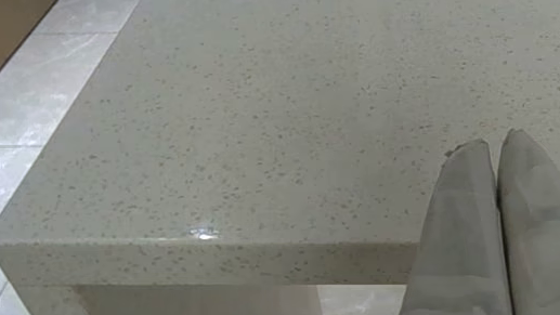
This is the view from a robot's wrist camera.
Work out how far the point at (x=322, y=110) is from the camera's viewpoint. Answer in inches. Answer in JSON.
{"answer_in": 20.8}
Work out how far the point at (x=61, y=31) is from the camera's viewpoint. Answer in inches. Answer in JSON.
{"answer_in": 91.8}
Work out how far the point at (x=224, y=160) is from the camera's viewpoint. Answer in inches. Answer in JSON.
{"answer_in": 19.6}
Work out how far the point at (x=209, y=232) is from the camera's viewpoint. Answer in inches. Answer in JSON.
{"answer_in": 17.5}
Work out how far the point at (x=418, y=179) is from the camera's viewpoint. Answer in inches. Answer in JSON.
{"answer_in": 17.9}
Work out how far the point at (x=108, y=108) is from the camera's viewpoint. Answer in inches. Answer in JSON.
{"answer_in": 22.2}
